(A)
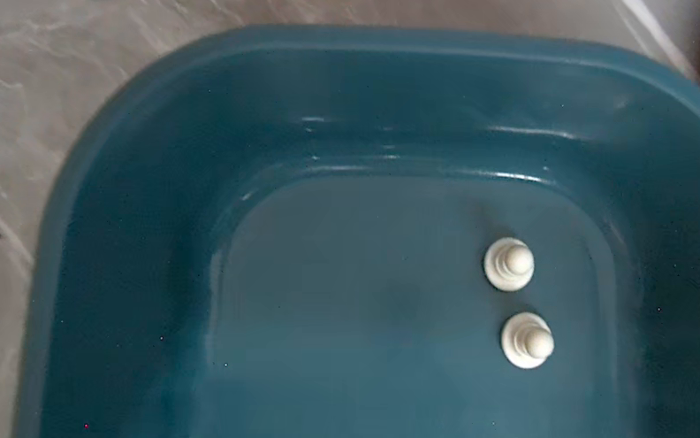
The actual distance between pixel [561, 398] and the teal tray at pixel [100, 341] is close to one hundred thirty millimetres.
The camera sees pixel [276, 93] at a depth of one hundred fifty-four millimetres.
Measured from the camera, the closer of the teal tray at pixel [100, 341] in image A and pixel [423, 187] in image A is the teal tray at pixel [100, 341] in image A.
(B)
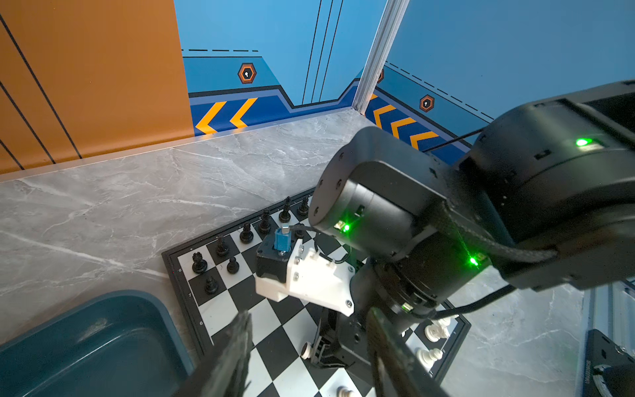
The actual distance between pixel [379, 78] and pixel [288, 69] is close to three hundred sixty millimetres.
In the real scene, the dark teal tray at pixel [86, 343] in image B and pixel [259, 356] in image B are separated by one hundred seventy millimetres, point to point.
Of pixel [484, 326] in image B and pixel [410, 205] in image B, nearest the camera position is pixel [410, 205] in image B.
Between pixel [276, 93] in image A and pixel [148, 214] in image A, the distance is forty-four millimetres.
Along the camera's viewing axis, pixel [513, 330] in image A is one hundred eighty millimetres out.
